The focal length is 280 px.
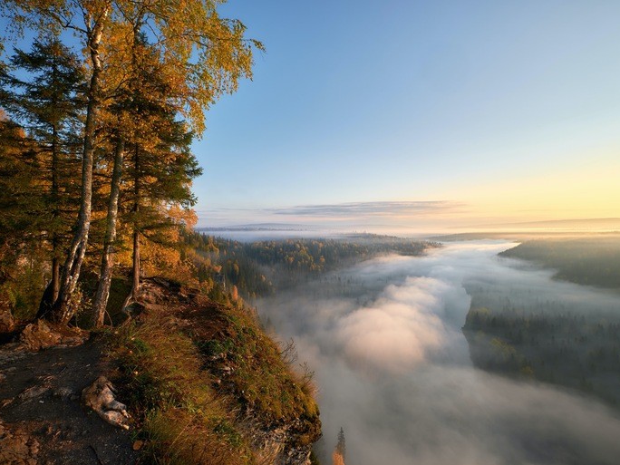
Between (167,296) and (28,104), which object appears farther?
(167,296)

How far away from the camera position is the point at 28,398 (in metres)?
4.09

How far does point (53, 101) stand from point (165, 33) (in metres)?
4.40

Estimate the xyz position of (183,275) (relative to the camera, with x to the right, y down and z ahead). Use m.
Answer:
(-8.86, 2.94, 18.89)

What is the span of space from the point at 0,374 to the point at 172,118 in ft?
27.3

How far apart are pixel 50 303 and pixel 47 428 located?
631 centimetres

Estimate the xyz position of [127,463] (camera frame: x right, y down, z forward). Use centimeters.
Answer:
(-234, 292, 343)

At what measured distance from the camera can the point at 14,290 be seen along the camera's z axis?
33.8 feet

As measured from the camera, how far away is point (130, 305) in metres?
11.0

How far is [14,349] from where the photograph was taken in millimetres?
5566

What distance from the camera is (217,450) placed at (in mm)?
3888

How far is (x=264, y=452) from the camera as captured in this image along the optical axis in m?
5.92

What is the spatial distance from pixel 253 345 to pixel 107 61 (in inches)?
379

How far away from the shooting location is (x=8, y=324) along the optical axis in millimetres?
6736

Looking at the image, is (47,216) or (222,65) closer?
(222,65)

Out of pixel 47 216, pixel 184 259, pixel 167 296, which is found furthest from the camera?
pixel 184 259

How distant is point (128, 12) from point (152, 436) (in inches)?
364

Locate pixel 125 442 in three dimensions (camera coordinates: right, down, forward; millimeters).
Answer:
(-2557, 2881, 3716)

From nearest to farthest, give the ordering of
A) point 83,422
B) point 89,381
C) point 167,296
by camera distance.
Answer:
point 83,422 < point 89,381 < point 167,296

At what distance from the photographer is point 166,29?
278 inches

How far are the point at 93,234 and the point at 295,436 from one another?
10130 mm

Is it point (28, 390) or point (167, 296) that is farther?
point (167, 296)

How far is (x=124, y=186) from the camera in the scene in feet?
40.3
